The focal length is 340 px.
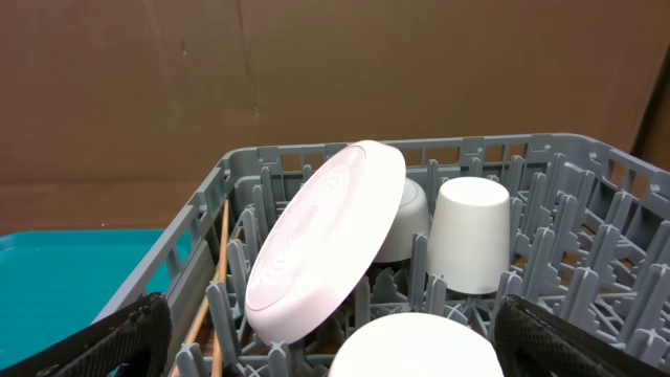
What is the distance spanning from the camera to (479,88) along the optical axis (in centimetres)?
56.6

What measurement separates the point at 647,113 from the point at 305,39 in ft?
1.945

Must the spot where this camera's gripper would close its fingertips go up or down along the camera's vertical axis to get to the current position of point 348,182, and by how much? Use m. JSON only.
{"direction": "up", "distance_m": 0.038}

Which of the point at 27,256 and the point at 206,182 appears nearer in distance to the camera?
the point at 206,182

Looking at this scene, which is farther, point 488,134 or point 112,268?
point 488,134

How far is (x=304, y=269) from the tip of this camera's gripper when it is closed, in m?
0.127

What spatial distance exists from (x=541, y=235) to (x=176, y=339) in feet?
1.058

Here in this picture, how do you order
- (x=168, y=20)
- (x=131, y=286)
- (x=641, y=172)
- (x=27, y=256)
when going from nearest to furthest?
(x=131, y=286) → (x=641, y=172) → (x=27, y=256) → (x=168, y=20)

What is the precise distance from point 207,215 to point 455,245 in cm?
25.1

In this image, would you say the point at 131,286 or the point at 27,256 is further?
the point at 27,256

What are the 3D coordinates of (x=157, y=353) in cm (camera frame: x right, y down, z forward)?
(-4.6, 4.4, 8.9)

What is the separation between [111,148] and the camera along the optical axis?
0.635 metres

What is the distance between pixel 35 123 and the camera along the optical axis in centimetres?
61.8

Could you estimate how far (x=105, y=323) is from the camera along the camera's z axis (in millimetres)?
73

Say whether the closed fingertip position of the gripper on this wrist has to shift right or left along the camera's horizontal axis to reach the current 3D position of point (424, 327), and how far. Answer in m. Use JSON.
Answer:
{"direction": "right", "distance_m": 0.054}

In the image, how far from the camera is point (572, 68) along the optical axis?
54.8 centimetres

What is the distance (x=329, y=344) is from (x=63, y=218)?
1.634 ft

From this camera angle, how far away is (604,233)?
28.6 centimetres

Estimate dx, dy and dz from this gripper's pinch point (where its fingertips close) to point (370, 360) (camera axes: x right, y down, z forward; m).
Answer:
(0.021, 0.058, 0.087)

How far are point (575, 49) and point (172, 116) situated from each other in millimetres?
682

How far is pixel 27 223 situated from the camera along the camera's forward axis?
522mm

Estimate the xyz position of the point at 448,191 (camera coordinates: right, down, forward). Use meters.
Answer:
(0.101, 0.003, 0.294)

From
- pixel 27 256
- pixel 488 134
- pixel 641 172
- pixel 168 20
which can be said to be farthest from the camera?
pixel 488 134

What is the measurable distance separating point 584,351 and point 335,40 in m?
0.547

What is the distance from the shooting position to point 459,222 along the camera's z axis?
280mm

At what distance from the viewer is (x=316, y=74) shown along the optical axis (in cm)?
56.5

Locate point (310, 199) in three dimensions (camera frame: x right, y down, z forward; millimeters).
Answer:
(-19, 11, 304)
